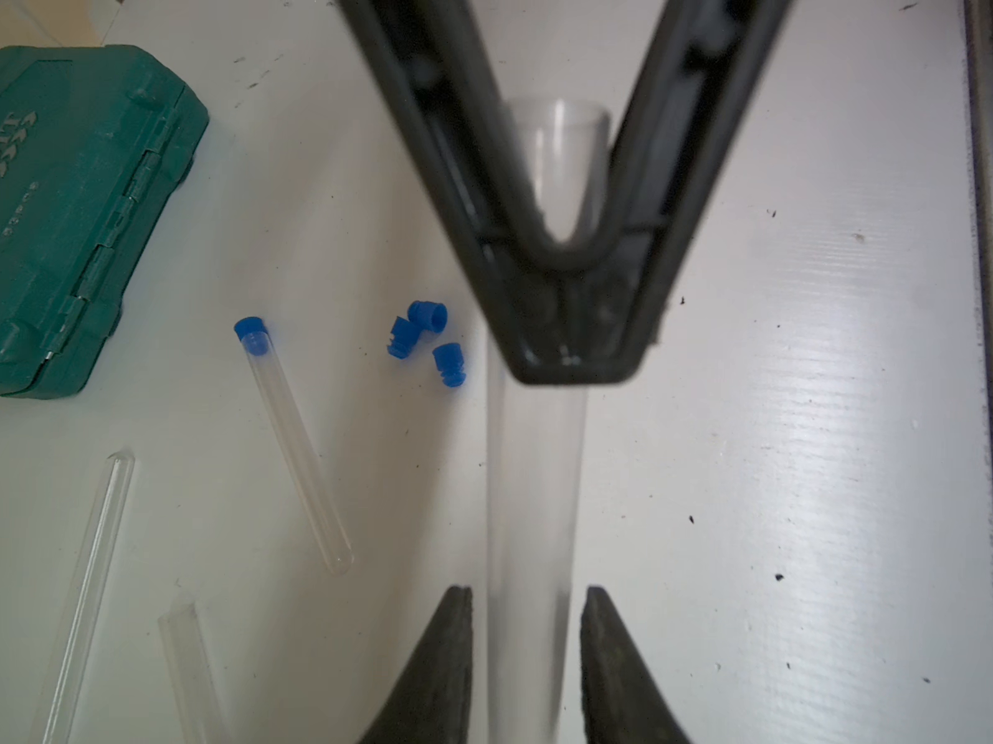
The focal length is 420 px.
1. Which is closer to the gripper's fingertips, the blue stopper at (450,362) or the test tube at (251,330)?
the blue stopper
